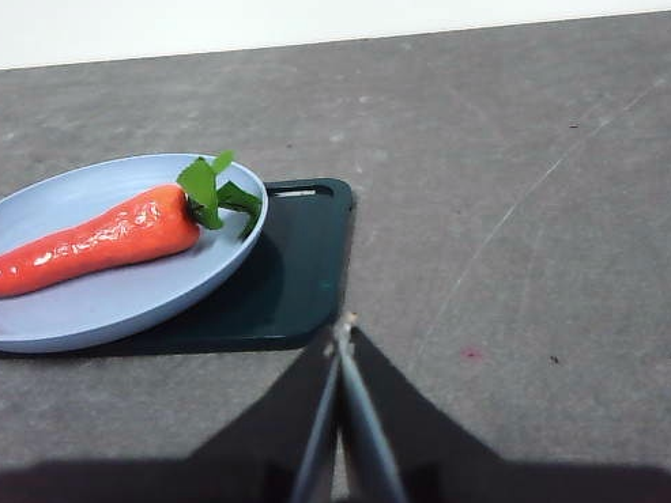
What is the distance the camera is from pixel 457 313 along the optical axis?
0.31m

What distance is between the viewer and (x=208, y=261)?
360mm

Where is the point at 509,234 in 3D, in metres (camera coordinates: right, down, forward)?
(0.102, -0.010, 0.360)

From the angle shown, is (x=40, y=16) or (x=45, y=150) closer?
(x=45, y=150)

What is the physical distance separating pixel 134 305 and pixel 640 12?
0.62m

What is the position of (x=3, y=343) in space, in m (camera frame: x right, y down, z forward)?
(-0.155, 0.043, 0.292)

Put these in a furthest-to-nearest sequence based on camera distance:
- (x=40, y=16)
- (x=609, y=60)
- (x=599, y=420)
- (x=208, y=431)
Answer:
(x=40, y=16), (x=609, y=60), (x=208, y=431), (x=599, y=420)

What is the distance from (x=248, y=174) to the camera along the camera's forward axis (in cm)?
38.2

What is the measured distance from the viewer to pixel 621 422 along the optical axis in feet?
0.81

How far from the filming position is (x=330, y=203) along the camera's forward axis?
1.332 feet

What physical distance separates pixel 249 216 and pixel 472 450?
1.020ft

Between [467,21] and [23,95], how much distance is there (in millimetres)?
509

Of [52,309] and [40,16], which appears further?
[40,16]

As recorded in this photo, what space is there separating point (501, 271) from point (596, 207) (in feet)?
0.28

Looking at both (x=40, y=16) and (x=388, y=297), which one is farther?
(x=40, y=16)

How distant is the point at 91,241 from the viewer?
1.139 feet

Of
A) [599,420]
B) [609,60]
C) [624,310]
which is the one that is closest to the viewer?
[599,420]

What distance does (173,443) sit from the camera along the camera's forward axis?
0.884ft

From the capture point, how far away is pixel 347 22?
0.70 metres

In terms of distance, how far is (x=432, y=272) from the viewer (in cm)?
34.1

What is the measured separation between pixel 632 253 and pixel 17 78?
0.72m

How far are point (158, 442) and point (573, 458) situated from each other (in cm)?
17.0

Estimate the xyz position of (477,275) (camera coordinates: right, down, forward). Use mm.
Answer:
(77, 13, 333)
